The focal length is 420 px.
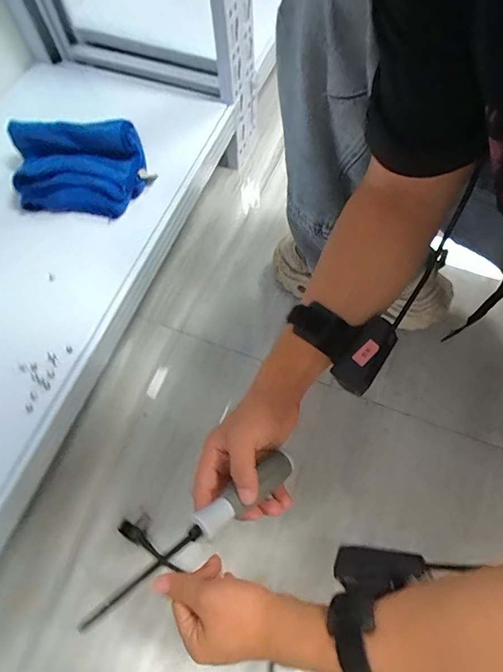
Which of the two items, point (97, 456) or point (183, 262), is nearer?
point (97, 456)

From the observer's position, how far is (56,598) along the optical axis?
0.54 m

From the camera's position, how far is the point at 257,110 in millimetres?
830

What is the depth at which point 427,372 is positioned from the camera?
0.63 m

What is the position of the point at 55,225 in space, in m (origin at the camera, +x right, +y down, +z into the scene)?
(-0.289, -0.162, 0.629)

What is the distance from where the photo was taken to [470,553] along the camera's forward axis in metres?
0.53

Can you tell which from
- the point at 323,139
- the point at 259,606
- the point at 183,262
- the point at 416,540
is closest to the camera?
the point at 259,606

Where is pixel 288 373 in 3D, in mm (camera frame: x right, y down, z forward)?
(34, 34, 386)

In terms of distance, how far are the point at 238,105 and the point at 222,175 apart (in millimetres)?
121

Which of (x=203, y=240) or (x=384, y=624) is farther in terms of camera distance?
(x=203, y=240)

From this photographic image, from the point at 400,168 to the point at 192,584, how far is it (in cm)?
36.9

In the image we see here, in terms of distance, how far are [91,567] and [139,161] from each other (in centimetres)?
57.6

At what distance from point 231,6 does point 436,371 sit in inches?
23.58

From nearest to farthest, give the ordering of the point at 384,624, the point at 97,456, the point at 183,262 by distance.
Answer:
the point at 384,624 < the point at 97,456 < the point at 183,262

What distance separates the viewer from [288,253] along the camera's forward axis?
2.226ft

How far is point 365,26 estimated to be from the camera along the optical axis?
0.32 meters

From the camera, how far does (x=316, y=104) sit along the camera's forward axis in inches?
15.23

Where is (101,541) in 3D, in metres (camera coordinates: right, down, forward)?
(-0.204, 0.278, 0.573)

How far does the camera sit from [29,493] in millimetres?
508

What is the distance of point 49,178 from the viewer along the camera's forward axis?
0.61 metres

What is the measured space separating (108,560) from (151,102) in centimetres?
79.7

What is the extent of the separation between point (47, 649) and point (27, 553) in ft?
0.37

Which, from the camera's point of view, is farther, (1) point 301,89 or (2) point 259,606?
(1) point 301,89
